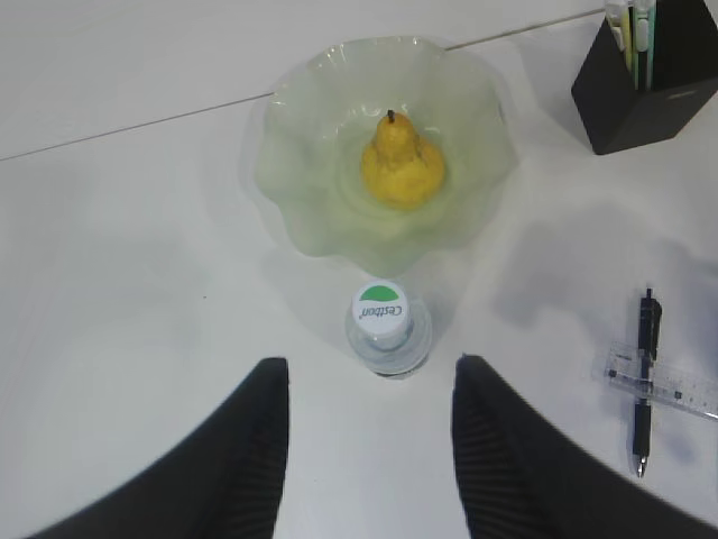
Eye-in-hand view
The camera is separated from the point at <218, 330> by 0.49 metres.
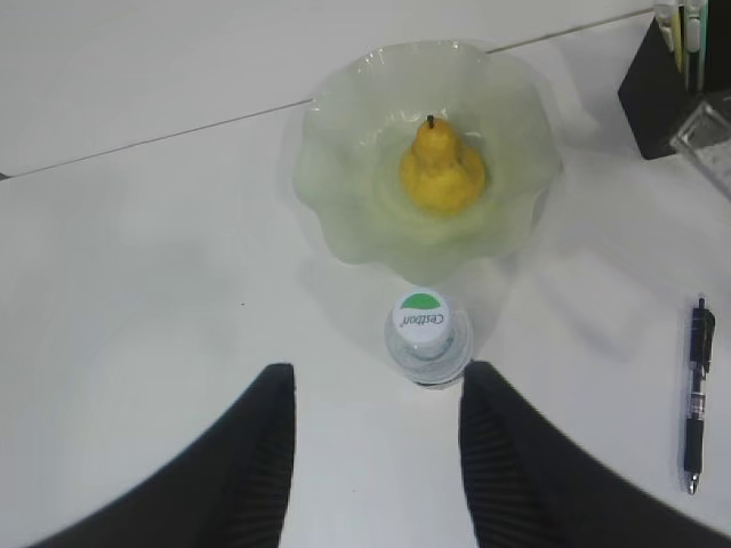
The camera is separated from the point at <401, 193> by 0.51 metres.
